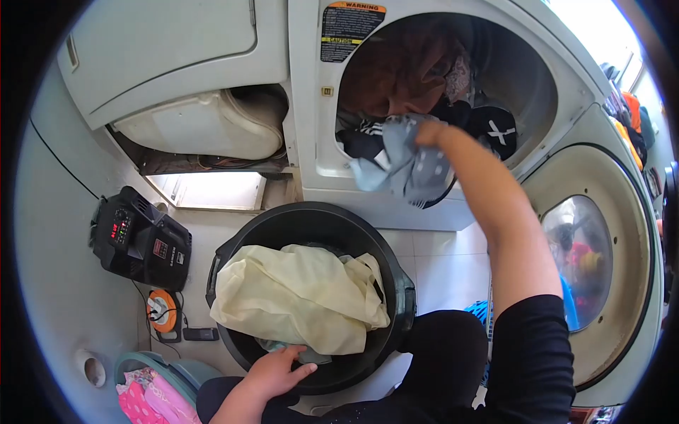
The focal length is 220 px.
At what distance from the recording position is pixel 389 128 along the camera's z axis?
1.471 feet

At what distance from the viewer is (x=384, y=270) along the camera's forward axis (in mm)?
630

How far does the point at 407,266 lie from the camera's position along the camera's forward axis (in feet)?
2.779

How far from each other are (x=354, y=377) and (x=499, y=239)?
495mm

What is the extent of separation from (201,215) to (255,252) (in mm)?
469

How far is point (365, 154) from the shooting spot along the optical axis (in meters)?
0.472

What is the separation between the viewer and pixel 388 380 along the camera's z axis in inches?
22.07

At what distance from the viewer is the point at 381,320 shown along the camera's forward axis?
53.2 cm

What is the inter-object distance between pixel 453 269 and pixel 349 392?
662mm

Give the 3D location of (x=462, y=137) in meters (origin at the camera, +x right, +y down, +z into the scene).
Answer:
(0.184, -0.128, 0.300)

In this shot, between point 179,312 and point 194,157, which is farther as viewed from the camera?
point 179,312

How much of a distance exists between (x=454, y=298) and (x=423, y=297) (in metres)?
0.147

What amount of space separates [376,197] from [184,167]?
0.667m

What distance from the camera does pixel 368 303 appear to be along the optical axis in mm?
560

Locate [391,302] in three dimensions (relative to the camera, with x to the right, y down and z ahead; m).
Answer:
(0.121, 0.244, 0.576)

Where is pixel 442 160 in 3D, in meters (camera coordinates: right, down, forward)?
(0.182, -0.109, 0.387)

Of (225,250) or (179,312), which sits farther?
(179,312)

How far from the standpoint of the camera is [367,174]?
1.620 feet

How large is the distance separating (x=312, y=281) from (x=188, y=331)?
1.948 ft

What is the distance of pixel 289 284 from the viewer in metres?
0.580

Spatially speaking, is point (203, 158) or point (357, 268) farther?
point (357, 268)
